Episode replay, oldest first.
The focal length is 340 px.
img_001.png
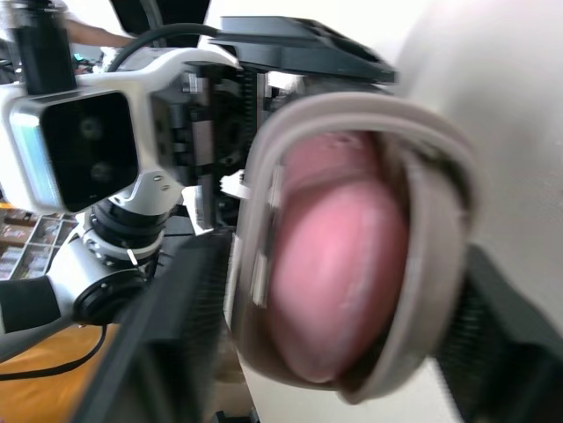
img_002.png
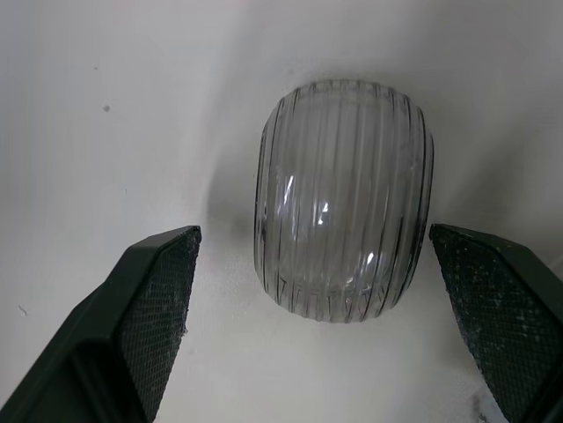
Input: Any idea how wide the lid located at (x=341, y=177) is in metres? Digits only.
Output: 0.043
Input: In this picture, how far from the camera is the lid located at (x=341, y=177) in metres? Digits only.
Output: 0.078
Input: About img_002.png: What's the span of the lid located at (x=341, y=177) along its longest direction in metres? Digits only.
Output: 0.063
